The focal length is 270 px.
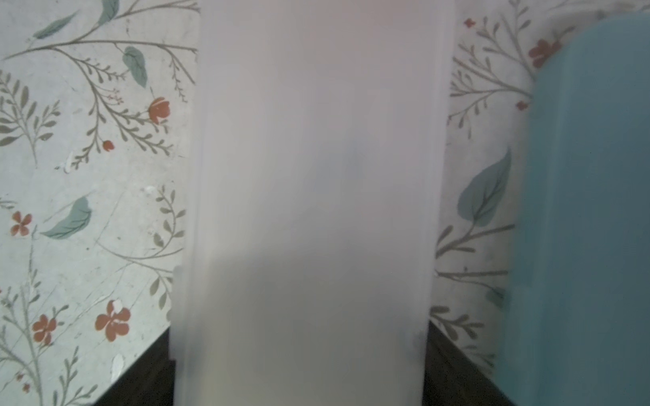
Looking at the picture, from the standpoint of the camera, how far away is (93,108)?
12.3 centimetres

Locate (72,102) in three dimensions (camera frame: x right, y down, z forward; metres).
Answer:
(-0.131, -0.048, 0.124)

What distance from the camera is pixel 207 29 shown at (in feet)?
0.400

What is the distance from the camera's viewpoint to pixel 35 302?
120 mm

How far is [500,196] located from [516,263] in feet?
0.081

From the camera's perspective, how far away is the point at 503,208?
0.115m

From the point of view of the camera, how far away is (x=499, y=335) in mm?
113

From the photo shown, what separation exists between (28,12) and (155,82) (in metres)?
0.091

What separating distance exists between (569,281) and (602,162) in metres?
0.045

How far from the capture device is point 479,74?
11.7cm

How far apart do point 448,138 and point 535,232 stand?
0.153 feet

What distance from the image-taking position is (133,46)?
124 millimetres

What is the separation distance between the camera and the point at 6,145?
0.406ft

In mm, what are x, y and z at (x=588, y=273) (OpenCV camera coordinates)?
(98, 24, 112)
